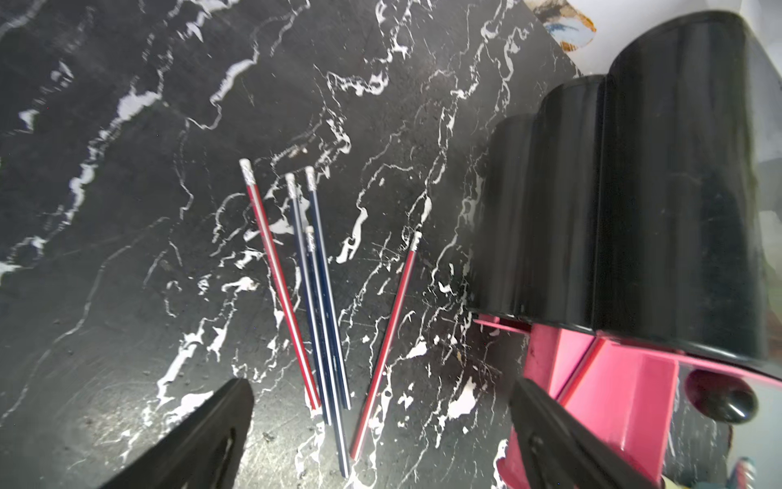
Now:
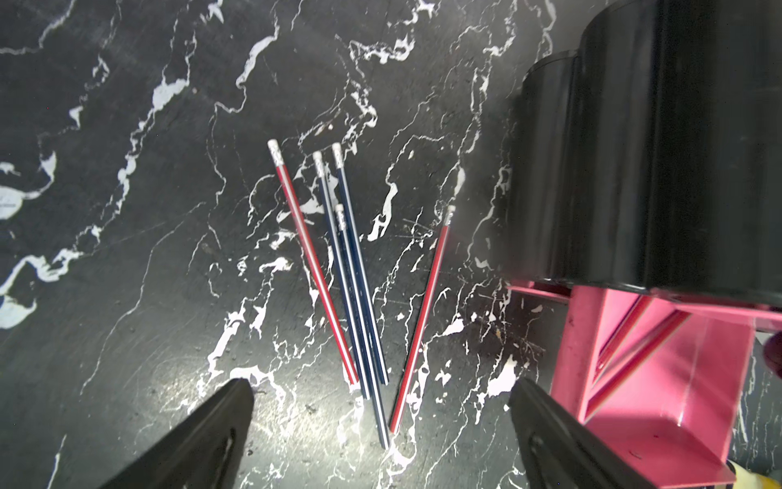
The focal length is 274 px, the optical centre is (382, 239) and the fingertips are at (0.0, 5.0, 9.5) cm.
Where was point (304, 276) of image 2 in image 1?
[269, 297]
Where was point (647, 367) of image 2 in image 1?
[594, 393]
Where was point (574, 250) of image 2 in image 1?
[534, 290]
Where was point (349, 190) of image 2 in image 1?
[320, 213]
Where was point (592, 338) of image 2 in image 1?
[550, 367]
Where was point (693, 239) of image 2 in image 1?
[628, 292]
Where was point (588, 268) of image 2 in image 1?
[546, 308]
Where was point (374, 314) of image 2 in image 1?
[339, 337]
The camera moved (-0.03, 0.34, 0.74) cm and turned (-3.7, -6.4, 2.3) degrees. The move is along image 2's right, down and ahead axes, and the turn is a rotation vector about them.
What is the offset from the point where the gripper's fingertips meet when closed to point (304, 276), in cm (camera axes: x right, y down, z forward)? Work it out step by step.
Same point in image 1: (269, 297)
Lens distortion: small
Without the rotation = (269, 297) rotated by (3.7, 6.4, -2.3) degrees = (306, 281)
Disparity in y = 281 - 276 = 5 px, too small to triangulate
Depth ~ 21.3 cm
Right of the camera ~ -6.1 cm
Down from the camera ~ 2.7 cm
From the fingertips = (right, down, depth) - fingertips = (-6.1, 2.7, 21.3) - (0.0, 5.0, 9.5) = (-6.1, -2.3, 11.8) cm
If I closed now, would that point be between the fingertips? no
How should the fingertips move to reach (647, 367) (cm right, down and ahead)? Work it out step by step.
Same point in image 1: (594, 393)
Lens distortion: small
Without the rotation = (594, 393) rotated by (3.7, 6.4, -2.3) degrees = (645, 375)
Disparity in y = 375 - 367 = 8 px, too small to triangulate
Depth ~ 23.0 cm
Right of the camera ~ 22.3 cm
Down from the camera ~ 10.1 cm
From the fingertips = (right, down, depth) - fingertips = (22.3, 10.1, 23.0) - (0.0, 5.0, 9.5) = (22.3, 5.1, 13.5) cm
If I closed now, would that point be between the fingertips? no
